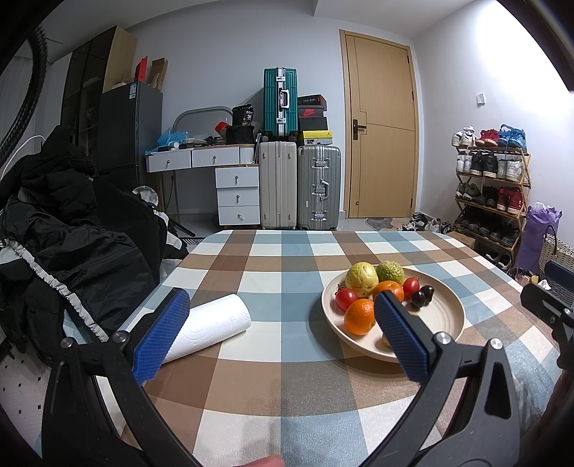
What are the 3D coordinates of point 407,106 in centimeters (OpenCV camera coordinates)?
(146.2, -137.7, 198.8)

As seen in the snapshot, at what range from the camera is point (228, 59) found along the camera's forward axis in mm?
1782

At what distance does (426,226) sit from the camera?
1.855 metres

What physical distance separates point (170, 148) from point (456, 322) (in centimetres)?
200.4

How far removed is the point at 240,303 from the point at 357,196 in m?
2.274

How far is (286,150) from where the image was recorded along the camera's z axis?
64.32 inches

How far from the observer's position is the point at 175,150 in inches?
61.83

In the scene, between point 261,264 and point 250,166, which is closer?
point 261,264

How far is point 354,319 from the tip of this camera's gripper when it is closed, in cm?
12.7

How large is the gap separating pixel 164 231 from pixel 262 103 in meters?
1.772

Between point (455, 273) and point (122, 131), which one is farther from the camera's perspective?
point (122, 131)

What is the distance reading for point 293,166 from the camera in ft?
5.478

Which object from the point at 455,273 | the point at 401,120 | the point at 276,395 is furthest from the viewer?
the point at 401,120

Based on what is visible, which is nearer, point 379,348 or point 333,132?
point 379,348

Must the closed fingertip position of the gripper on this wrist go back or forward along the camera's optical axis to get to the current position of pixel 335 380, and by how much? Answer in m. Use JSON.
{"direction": "forward", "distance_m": 0.036}

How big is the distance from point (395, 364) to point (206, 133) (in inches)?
87.82

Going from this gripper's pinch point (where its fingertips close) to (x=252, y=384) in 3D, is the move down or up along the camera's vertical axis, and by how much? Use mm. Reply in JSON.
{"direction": "down", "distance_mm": 112}

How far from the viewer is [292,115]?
1.622 metres

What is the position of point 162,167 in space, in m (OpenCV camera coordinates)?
(-0.974, -0.475, 1.586)

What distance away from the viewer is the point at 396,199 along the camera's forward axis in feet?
7.596

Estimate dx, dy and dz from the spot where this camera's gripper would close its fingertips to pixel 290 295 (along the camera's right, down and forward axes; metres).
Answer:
(0.014, 0.067, 0.178)

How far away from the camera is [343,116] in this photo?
2025 mm

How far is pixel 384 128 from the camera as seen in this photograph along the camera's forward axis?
2.065m

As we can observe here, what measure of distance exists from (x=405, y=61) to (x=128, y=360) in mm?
3120

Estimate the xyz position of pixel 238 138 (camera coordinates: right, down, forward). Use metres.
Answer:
(-0.344, -0.699, 1.660)

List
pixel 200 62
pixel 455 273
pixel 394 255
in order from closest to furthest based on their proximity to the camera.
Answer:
pixel 455 273
pixel 394 255
pixel 200 62

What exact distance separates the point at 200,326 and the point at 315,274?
223 mm
